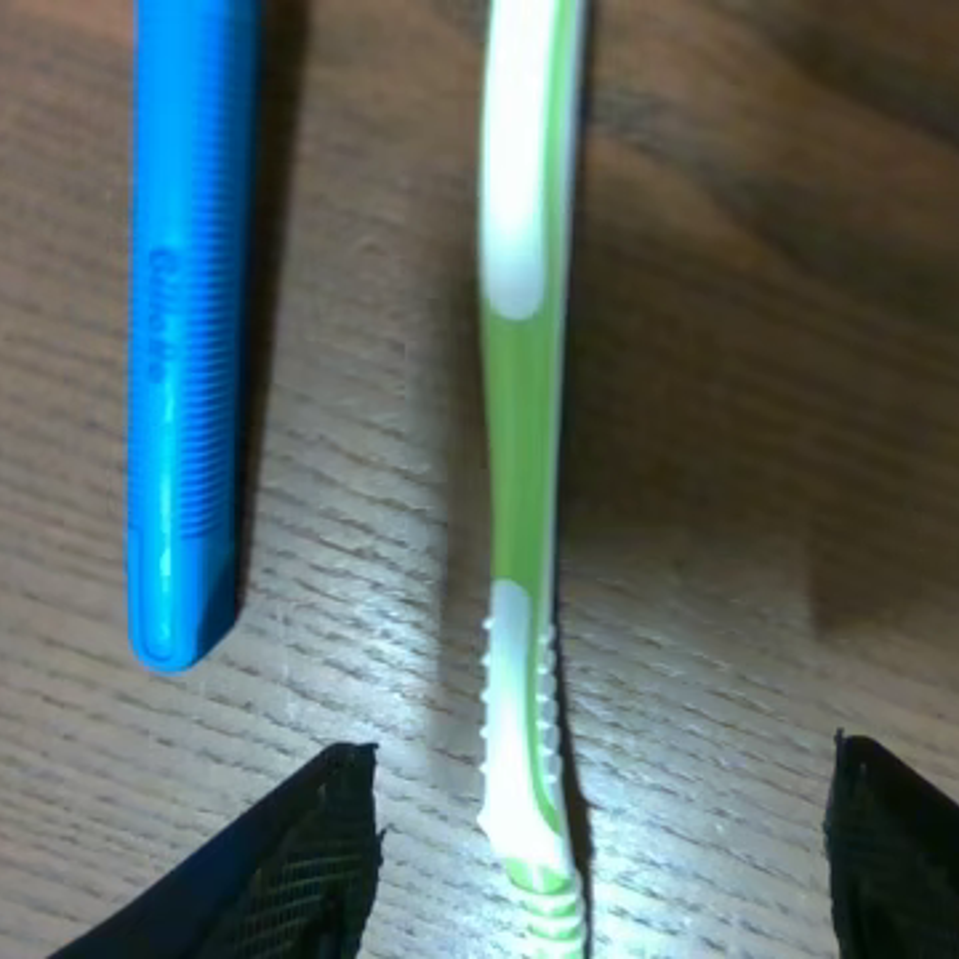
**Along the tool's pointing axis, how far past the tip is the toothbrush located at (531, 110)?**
about 3.2cm

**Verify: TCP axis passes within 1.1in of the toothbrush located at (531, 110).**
no

